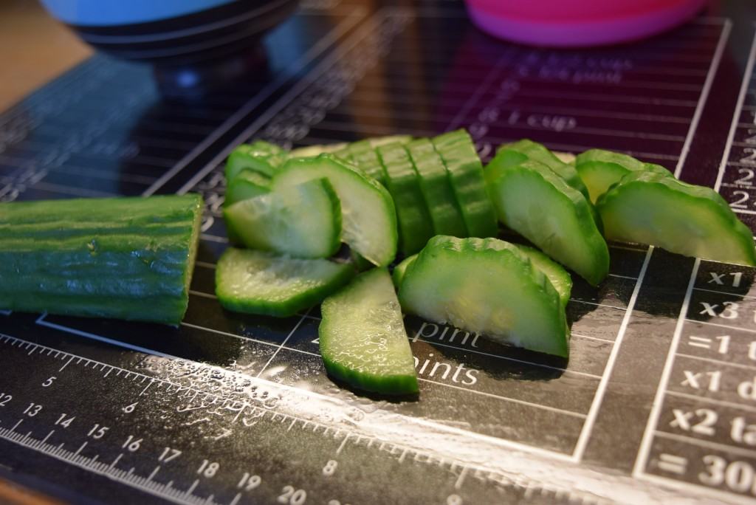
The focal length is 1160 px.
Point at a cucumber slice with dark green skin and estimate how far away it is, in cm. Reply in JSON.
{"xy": [485, 292], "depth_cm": 29.0}
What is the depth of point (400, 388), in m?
0.29
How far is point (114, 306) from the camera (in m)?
0.32
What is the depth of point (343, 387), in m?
0.29
